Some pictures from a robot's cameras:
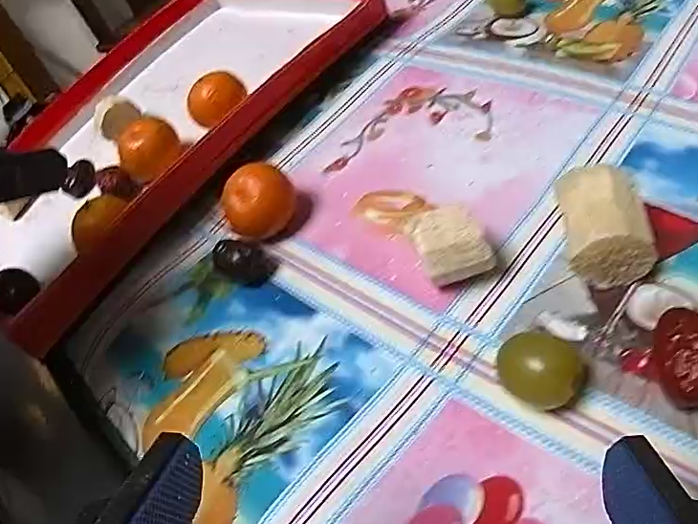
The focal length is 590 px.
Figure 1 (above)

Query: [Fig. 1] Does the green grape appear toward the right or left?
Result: right
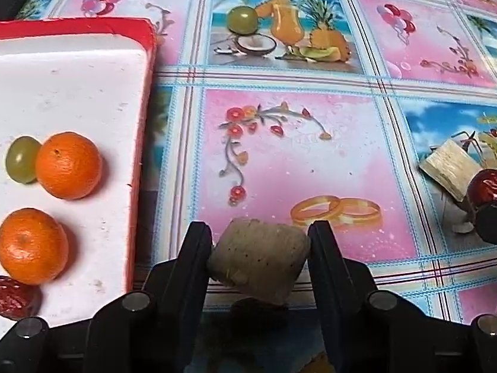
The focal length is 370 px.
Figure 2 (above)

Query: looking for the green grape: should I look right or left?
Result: left
